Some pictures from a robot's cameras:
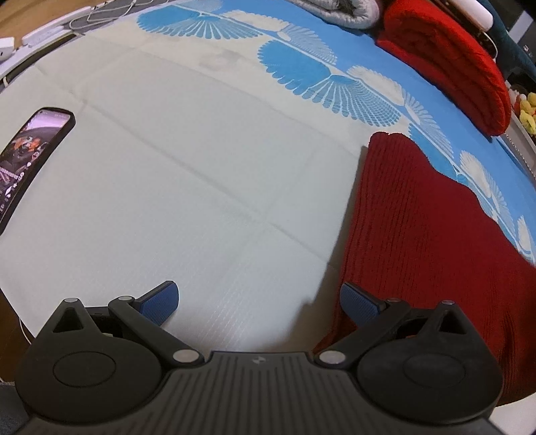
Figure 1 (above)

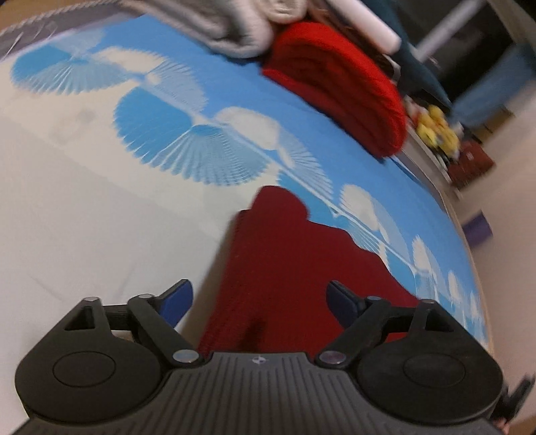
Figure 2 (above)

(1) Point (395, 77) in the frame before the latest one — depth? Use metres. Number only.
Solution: 0.457
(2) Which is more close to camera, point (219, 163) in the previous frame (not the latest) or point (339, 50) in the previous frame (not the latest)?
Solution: point (219, 163) in the previous frame (not the latest)
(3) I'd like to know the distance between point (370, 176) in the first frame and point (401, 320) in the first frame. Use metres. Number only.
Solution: 0.176
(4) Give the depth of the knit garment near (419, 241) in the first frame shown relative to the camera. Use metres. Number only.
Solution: 0.209
